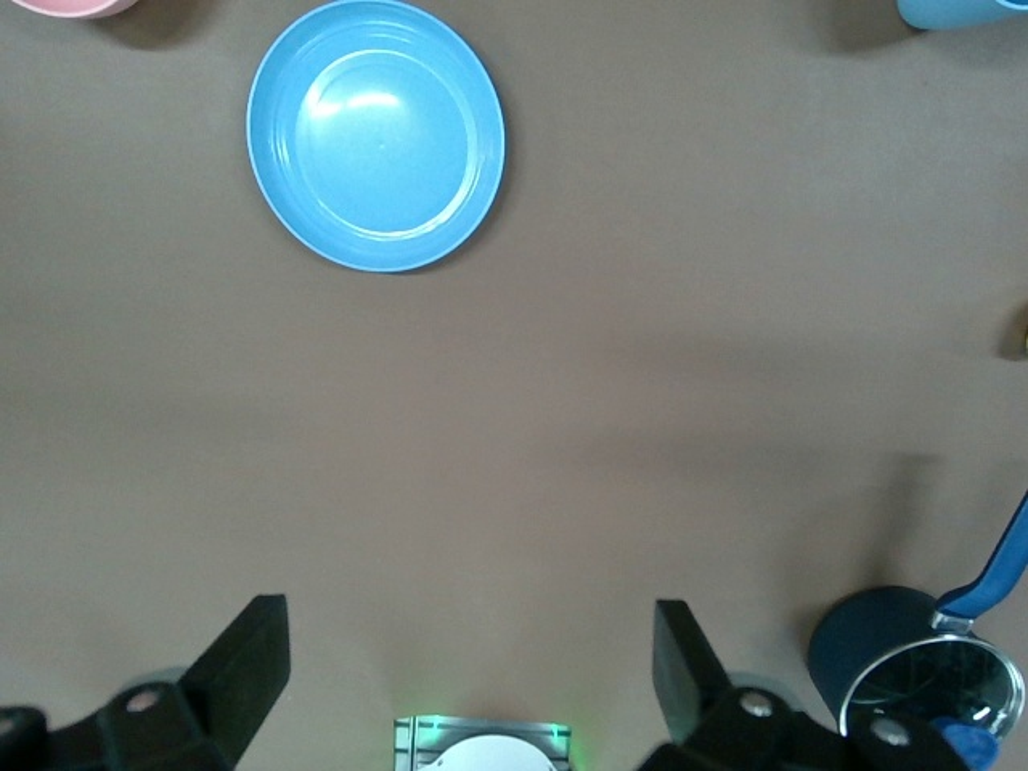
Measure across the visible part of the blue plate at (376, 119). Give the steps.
True size ≈ 19.9 cm
Edges: (248, 135), (503, 135)
Size in the image = 503 − 248 = 255 px
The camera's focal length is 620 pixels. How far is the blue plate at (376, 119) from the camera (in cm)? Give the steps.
Depth = focal length × true size ÷ size in the image = 620 × 19.9 ÷ 255 = 48.4 cm
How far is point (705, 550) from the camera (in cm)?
61.2
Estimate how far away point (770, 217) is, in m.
0.517
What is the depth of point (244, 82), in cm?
48.5
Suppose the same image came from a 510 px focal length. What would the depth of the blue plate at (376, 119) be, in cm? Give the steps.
Depth = focal length × true size ÷ size in the image = 510 × 19.9 ÷ 255 = 39.8 cm
